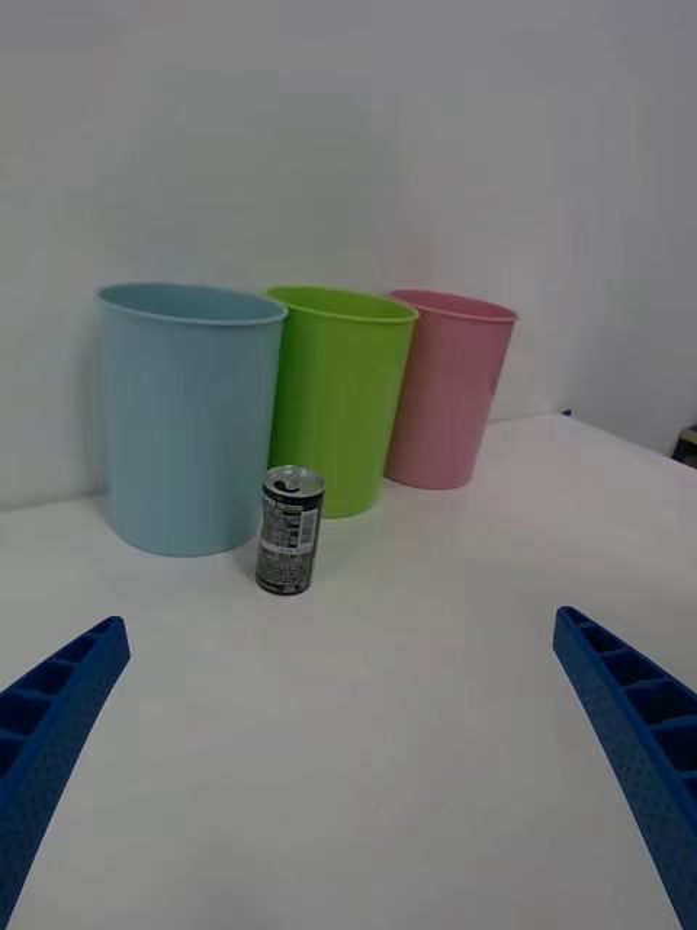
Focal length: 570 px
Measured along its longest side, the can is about 112 mm.
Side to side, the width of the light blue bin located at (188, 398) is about 144 mm.
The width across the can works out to 46 mm.
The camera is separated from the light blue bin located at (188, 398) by 461 mm.
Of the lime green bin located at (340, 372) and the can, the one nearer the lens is the can.
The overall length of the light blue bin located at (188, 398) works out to 262 mm.
